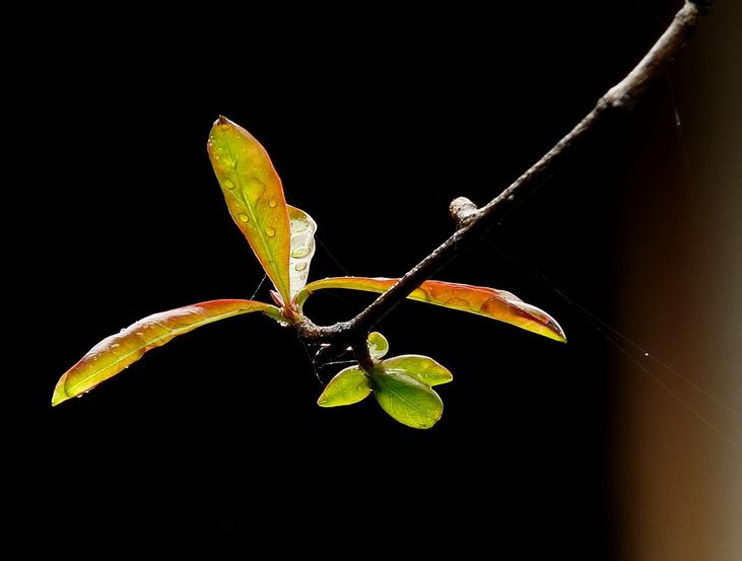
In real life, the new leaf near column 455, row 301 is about 36 mm long.
